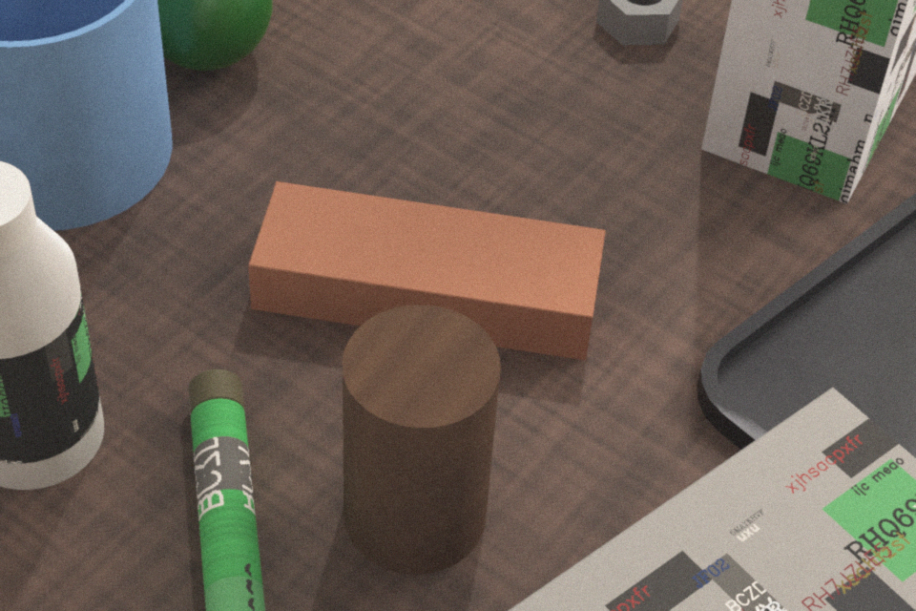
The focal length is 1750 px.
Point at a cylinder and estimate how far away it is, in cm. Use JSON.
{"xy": [418, 436], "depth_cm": 52.0}
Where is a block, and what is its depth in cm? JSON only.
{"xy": [426, 264], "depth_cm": 63.4}
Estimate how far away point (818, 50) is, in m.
0.654
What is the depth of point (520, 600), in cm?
57.2
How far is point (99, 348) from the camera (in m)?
0.633
